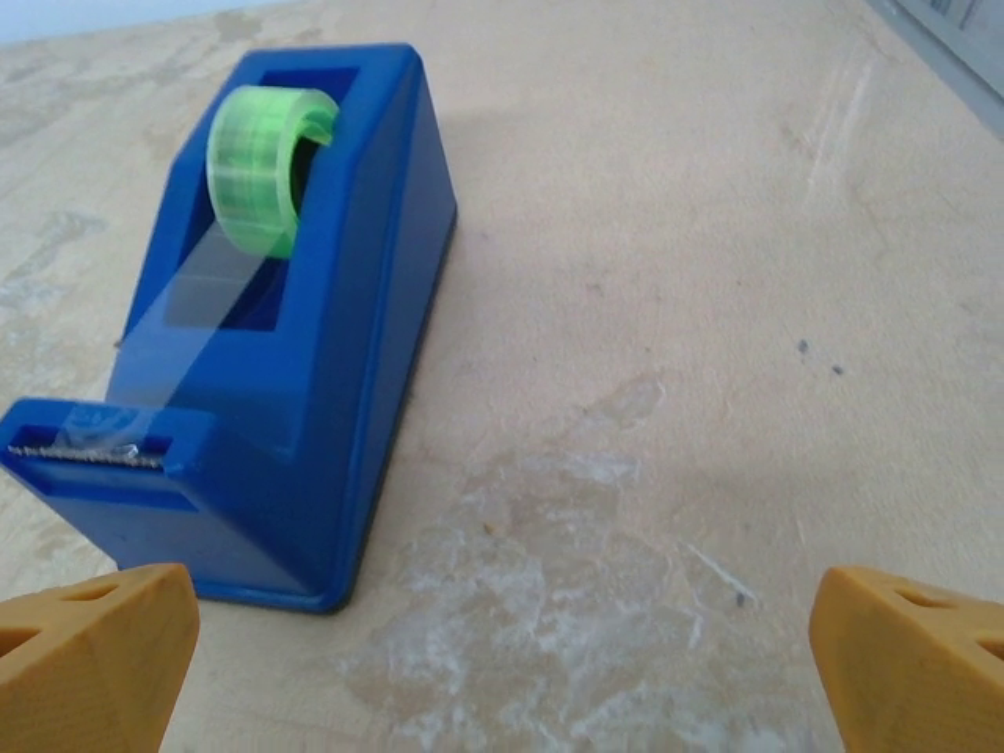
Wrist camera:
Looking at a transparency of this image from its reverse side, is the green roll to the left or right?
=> right
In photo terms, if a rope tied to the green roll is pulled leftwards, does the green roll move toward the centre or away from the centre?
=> away from the centre
